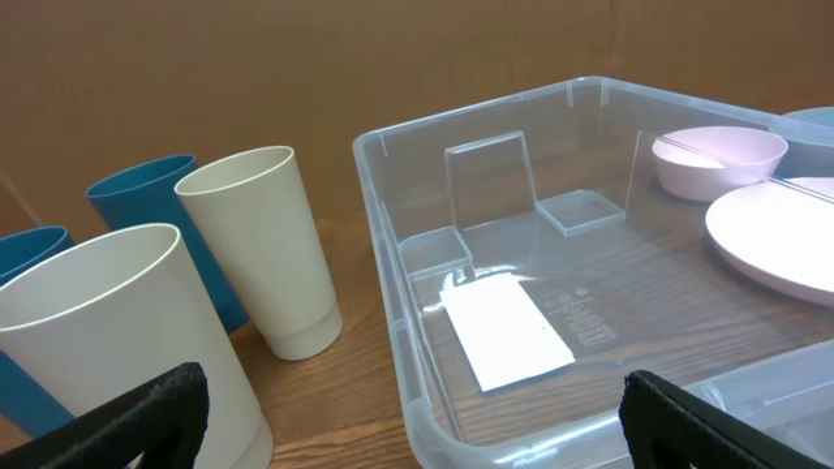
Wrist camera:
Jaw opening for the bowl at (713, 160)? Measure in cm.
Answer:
5.2
